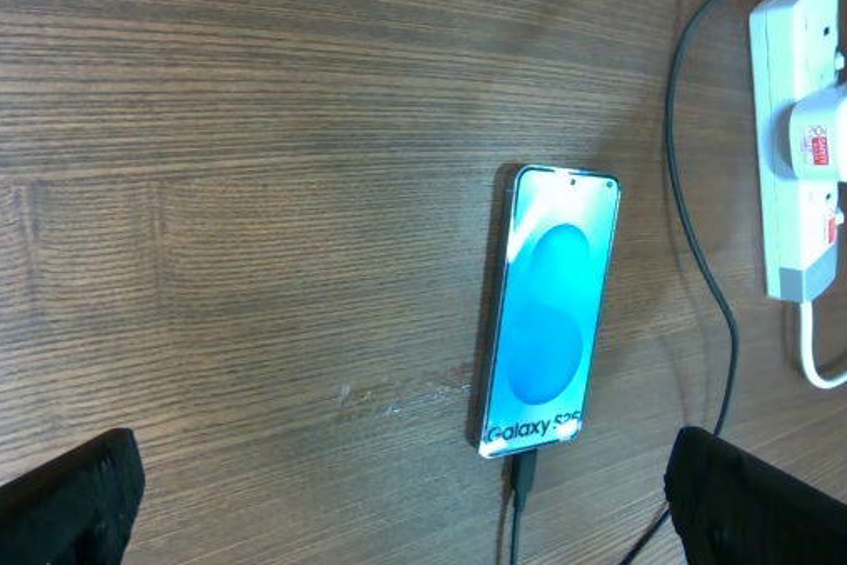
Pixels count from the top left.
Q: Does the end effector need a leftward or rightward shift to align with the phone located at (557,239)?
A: Right for the phone.
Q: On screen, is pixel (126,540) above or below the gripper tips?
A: Pixel (126,540) appears below the gripper tips in the picture.
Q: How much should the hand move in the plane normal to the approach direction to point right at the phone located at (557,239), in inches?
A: Shift 2.9 in to the right and 1.3 in down.
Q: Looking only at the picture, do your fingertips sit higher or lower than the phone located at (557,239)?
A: In the picture, the fingertips appear lower than the phone located at (557,239).
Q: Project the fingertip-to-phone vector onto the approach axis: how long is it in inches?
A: I'd say 6.8 in.
